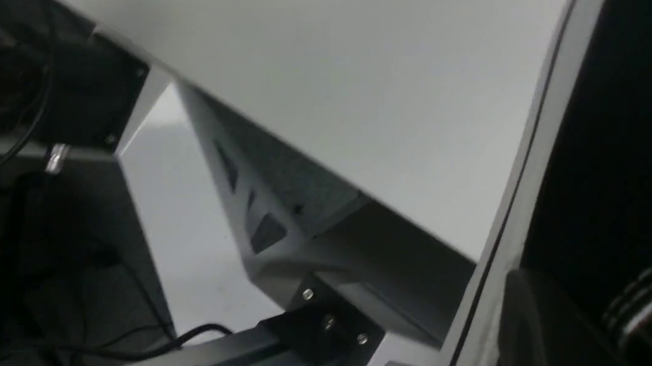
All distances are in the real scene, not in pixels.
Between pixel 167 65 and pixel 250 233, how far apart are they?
169 millimetres

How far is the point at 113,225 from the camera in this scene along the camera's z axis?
166.3 centimetres

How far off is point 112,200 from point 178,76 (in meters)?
1.289

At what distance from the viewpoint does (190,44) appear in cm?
47.4

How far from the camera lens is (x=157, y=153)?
0.496 m

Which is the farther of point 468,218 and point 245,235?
point 245,235

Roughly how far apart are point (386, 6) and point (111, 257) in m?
1.493

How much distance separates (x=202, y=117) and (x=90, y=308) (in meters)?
1.454

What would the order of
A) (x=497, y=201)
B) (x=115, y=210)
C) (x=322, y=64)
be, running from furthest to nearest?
(x=115, y=210) > (x=322, y=64) > (x=497, y=201)

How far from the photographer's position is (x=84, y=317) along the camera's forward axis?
5.707ft

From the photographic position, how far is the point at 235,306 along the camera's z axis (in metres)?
0.494

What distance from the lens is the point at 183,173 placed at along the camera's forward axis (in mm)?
489

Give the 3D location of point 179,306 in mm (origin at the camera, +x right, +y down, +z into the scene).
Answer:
(-133, 113, 511)

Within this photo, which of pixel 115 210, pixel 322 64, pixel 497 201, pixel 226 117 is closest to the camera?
pixel 497 201

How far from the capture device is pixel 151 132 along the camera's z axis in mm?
496

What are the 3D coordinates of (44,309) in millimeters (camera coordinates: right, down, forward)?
(-916, 413, 1824)

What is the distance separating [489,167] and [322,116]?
0.125 meters

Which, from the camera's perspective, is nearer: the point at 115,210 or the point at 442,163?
the point at 442,163

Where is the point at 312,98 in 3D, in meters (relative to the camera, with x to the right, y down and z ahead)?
(-0.010, -0.062, 0.413)

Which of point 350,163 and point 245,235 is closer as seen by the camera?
point 350,163

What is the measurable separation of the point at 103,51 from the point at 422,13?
273 millimetres

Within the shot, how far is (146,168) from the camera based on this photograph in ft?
1.654

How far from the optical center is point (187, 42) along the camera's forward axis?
47.5cm
